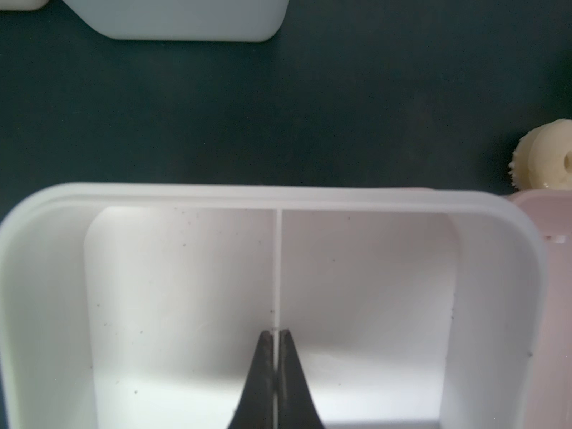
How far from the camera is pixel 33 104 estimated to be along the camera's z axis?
17.0cm

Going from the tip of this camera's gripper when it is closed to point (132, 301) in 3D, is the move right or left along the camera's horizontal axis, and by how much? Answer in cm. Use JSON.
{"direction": "left", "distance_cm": 5.9}

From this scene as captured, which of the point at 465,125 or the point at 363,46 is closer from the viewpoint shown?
the point at 363,46

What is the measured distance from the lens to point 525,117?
9.68 inches

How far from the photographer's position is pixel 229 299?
0.11m

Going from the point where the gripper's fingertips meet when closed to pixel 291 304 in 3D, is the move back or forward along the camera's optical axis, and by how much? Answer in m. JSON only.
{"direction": "forward", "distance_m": 0.018}

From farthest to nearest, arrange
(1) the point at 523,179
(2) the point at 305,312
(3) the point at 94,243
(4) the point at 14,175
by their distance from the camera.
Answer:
1. (1) the point at 523,179
2. (4) the point at 14,175
3. (2) the point at 305,312
4. (3) the point at 94,243

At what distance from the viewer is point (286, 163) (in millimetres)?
209

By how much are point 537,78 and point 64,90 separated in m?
0.42

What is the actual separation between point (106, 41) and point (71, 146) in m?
0.08

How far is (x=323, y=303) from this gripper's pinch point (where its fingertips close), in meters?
0.03

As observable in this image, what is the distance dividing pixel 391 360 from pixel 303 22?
0.23 m

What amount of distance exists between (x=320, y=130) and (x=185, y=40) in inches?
5.03

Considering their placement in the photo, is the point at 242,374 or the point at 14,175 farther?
the point at 14,175

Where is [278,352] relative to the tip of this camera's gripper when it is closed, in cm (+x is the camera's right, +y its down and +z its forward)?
(0.4, -0.6, -1.5)

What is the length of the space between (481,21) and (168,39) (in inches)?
10.81

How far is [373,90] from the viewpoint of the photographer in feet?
0.71

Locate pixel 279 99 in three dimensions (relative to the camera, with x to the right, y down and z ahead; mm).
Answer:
(-6, -91, 203)

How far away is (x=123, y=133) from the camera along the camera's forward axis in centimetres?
18.3

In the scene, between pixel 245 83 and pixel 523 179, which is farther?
pixel 523 179

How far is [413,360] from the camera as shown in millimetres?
131

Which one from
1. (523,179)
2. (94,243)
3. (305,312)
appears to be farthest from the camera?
(523,179)

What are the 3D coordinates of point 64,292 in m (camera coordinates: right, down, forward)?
(-0.083, 0.027, 0.085)

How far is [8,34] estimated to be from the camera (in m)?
0.16

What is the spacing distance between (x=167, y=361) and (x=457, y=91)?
29.6 cm

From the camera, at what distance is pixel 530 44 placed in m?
0.24

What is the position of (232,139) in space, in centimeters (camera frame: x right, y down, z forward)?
(-4.6, -5.9, 19.9)
